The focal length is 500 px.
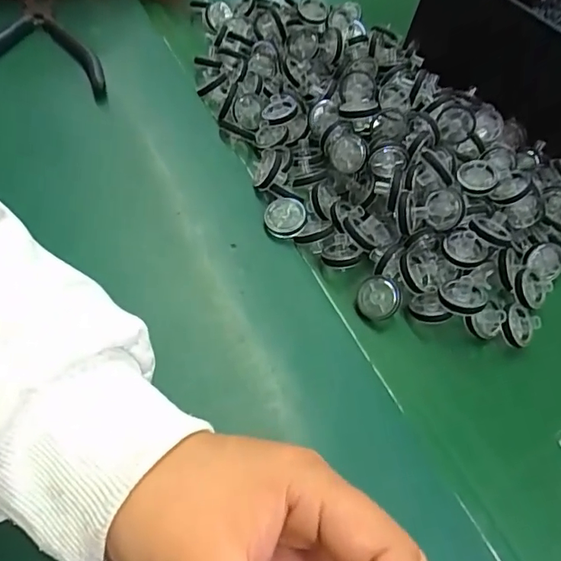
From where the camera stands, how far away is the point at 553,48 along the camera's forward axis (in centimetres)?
39.4

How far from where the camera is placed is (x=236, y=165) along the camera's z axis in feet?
1.08

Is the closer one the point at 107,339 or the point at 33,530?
the point at 33,530

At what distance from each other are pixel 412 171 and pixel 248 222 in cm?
10.6

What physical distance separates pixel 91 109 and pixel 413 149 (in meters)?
0.23

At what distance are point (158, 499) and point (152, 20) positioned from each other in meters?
0.41

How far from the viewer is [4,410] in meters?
0.16

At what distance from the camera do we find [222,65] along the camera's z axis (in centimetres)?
36.7

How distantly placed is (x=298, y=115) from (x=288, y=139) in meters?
0.02

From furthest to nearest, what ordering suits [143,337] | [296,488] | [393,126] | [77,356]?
[393,126]
[143,337]
[77,356]
[296,488]

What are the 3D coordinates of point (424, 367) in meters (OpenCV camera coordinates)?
(0.082, 0.049, 0.289)

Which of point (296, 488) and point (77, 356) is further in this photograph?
point (77, 356)

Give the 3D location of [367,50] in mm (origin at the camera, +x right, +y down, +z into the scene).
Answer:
(65, -171, 373)

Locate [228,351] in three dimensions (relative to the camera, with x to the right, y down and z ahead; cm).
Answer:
(-2.8, 3.7, 26.4)

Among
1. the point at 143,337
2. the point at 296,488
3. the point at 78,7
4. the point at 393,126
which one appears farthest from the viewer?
the point at 78,7

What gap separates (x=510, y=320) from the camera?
29.0 cm

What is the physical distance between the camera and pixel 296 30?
38.5cm

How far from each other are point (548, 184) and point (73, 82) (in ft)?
1.10

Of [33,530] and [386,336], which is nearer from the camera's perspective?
[33,530]

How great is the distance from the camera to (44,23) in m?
0.37

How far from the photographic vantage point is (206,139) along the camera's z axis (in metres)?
0.34

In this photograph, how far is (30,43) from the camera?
0.36 metres

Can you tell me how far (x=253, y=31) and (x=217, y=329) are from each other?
25.7cm
